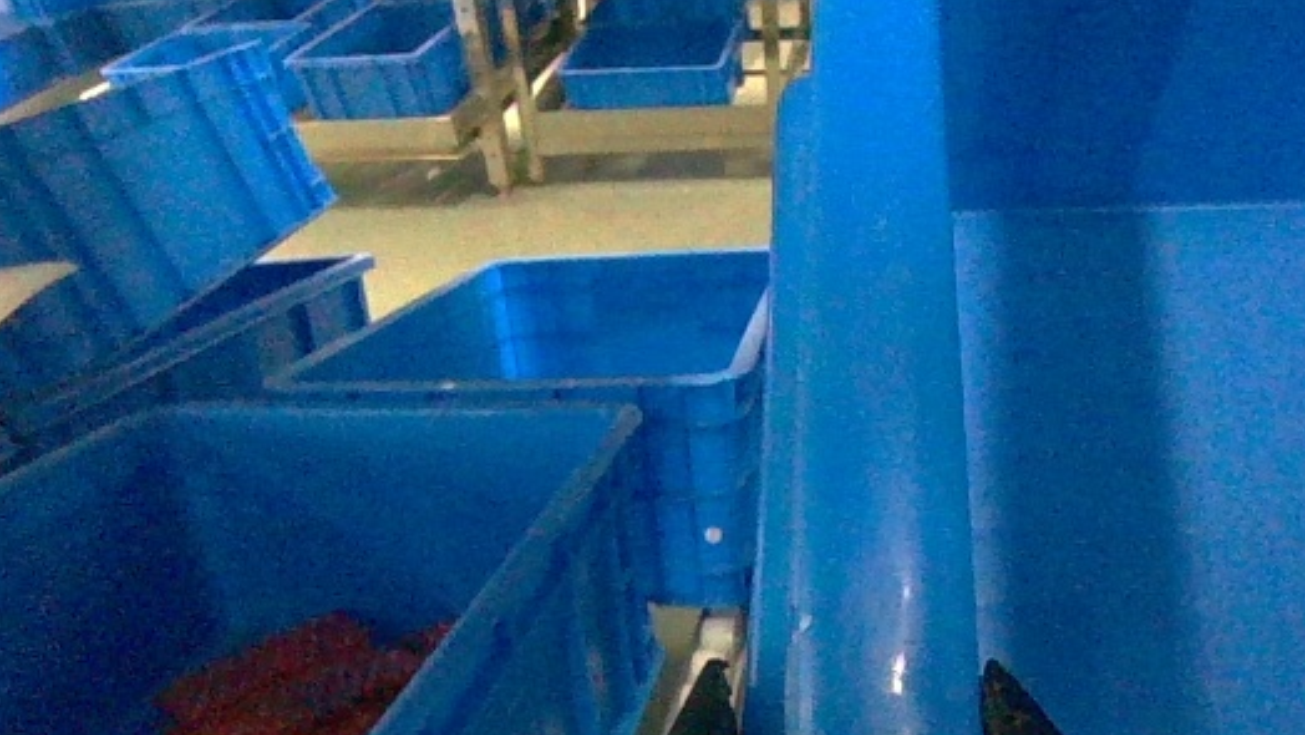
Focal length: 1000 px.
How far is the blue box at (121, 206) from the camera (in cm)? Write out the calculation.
Physical size ≈ 16.9 cm
Opposite edges: (86, 99), (161, 324)
Apparent size = √((161 − 86)² + (324 − 99)²) = 237 px
Depth = focal length × physical size ÷ apparent size = 1000 × 16.9 ÷ 237 = 71.3 cm
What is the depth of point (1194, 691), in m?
0.231
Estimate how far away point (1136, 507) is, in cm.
24.8
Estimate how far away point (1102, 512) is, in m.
0.248
